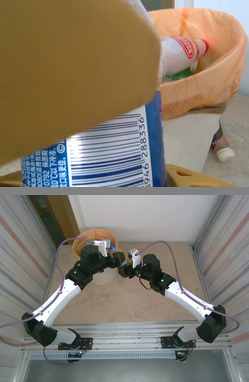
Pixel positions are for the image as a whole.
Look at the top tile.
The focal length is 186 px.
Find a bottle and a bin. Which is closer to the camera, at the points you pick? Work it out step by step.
Bottle: pixel (97, 173), depth ≈ 5.0 cm
Bin: pixel (220, 64), depth ≈ 18.7 cm
Compare the depths: 5.0 < 18.7
Closer: bottle
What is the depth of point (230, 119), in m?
0.488
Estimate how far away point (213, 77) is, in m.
0.185
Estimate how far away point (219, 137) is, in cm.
41.5
